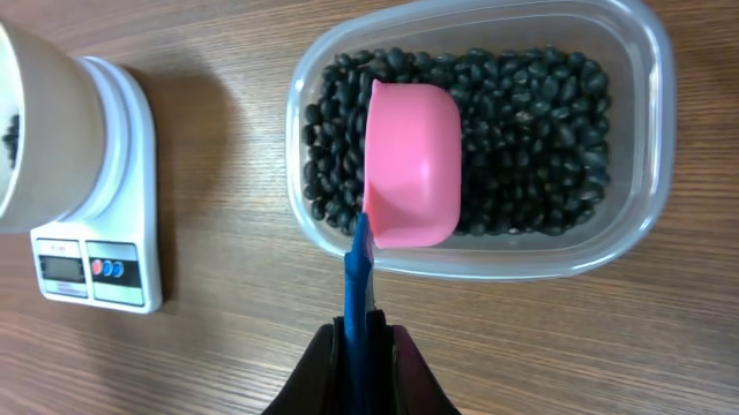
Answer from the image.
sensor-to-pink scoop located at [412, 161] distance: 5.3 in
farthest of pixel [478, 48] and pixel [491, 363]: Pixel [491, 363]
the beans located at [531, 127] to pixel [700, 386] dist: 6.2 in
